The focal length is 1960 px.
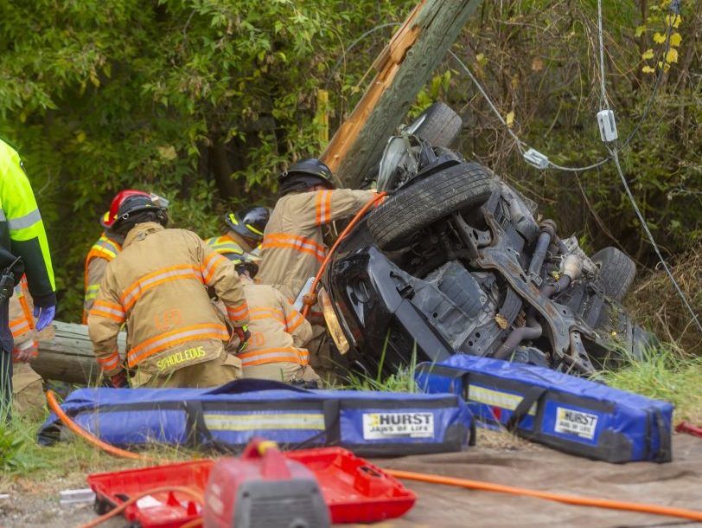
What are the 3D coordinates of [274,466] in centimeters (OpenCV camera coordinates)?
(-20, 54, 523)

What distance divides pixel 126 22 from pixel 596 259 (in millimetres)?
5411

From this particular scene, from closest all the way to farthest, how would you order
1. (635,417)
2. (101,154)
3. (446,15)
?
1. (635,417)
2. (446,15)
3. (101,154)

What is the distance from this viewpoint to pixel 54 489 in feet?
24.3

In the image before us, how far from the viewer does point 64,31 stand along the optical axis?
17297 mm

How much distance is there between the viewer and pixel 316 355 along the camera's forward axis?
565 inches

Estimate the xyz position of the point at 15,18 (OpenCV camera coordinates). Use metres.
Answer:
(-2.94, -2.14, 17.17)

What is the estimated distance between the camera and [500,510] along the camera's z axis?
6.48m

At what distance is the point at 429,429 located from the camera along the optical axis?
7.78 metres

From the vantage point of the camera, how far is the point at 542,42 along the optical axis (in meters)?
18.7

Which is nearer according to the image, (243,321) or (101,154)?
(243,321)

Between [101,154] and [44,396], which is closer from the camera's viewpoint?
[44,396]

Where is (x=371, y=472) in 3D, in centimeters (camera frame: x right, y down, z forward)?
(7, 71, 674)

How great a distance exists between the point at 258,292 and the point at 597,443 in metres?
5.58

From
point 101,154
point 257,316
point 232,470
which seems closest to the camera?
point 232,470

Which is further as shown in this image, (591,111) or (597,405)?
(591,111)

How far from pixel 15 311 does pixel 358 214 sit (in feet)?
9.60

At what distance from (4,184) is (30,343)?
6.38ft

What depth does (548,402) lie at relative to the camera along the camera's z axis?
8078 millimetres

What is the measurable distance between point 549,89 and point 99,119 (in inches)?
176

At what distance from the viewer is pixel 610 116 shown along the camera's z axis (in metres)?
14.9

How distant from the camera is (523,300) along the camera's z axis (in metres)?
12.3

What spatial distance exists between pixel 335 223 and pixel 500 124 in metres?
4.05
